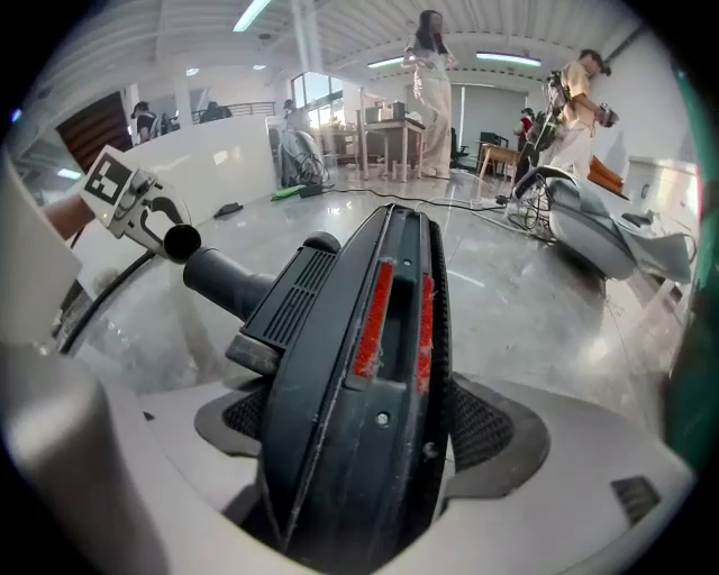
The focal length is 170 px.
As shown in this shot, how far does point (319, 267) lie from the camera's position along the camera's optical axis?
102 millimetres

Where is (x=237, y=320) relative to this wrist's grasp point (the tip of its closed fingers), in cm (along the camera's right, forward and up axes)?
(-16.8, 10.2, 0.9)

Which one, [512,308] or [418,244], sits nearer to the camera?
[418,244]

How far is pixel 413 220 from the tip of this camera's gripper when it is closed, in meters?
0.127

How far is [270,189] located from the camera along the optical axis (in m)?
1.042

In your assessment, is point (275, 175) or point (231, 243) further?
point (275, 175)

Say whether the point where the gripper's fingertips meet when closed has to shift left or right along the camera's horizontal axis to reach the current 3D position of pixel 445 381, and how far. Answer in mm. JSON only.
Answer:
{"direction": "right", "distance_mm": 52}

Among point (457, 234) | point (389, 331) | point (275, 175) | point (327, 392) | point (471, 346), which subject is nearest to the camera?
point (327, 392)

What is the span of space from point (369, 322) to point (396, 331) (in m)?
0.020

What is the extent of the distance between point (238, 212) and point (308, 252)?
97.6 centimetres

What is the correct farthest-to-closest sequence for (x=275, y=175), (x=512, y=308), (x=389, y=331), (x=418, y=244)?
(x=275, y=175), (x=512, y=308), (x=418, y=244), (x=389, y=331)

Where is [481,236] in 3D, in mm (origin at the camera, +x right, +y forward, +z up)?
(297, 360, 131)

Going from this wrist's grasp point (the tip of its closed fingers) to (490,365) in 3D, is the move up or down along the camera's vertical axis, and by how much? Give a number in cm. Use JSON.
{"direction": "down", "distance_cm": 2.6}

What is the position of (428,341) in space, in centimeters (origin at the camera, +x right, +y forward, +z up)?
(3.6, 8.6, -2.8)

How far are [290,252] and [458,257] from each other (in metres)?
0.338

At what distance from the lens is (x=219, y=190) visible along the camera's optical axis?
0.773m

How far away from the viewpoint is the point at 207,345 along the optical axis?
0.177 m

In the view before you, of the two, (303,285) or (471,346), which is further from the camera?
(471,346)

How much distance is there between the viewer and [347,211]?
527mm

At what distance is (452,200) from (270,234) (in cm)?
70.5

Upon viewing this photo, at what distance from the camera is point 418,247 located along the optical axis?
0.392 ft

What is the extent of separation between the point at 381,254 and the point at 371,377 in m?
0.074

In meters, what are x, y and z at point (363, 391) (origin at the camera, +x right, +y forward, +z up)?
(0.001, 0.068, -0.045)

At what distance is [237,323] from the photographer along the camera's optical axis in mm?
204

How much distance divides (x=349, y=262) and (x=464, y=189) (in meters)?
1.201

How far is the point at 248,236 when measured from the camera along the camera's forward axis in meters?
0.452

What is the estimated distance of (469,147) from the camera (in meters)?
3.268
